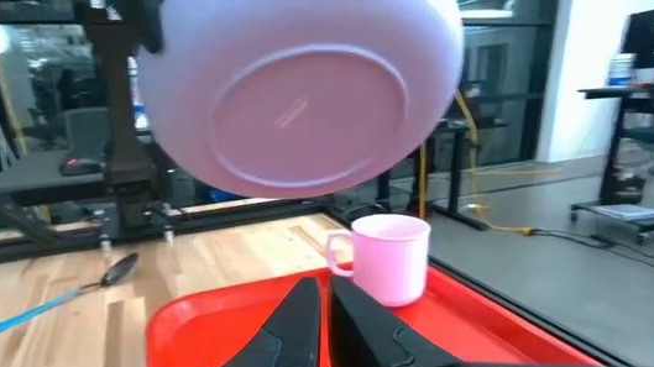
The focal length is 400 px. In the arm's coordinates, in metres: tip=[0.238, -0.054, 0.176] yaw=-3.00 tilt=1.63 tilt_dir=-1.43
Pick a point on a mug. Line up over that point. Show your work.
Mug: at (388, 257)
Spot straight below the gripper: below the picture
Offset right in the picture ~ 0.100 m
Offset up in the picture ~ 0.321 m
Picture right, in the arm's axes = (cos(yaw), sin(yaw)) = (cos(-3.00), sin(-3.00)) = (-0.990, -0.141)
Picture up, in the arm's axes = (-sin(yaw), cos(yaw)) = (0.141, -0.990)
Move = offset right * picture right + offset up * picture up = 0.100 * (-0.990, -0.141) + 0.321 * (0.141, -0.990) = (-0.054, -0.332) m
Goal = tip + move = (0.238, -0.054) + (-0.054, -0.332) = (0.184, -0.386) m
Distance to move = sqrt((-0.054)**2 + (-0.332)**2) = 0.336 m
Lined up before the move (within 0.02 m)? 0.336 >= 0.02, so no
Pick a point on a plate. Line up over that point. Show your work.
Plate: at (299, 92)
Spot straight below the gripper: below the picture
Offset right in the picture ~ 0.004 m
Offset up in the picture ~ 0.189 m
Picture right, in the arm's axes = (cos(yaw), sin(yaw)) = (cos(-3.00), sin(-3.00)) = (-0.990, -0.141)
Picture up, in the arm's axes = (-sin(yaw), cos(yaw)) = (0.141, -0.990)
Move = offset right * picture right + offset up * picture up = 0.004 * (-0.990, -0.141) + 0.189 * (0.141, -0.990) = (0.023, -0.188) m
Goal = tip + move = (0.238, -0.054) + (0.023, -0.188) = (0.261, -0.242) m
Distance to move = sqrt(0.023**2 + (-0.188)**2) = 0.189 m
Lined up before the move (within 0.02 m)? 0.189 >= 0.02, so no
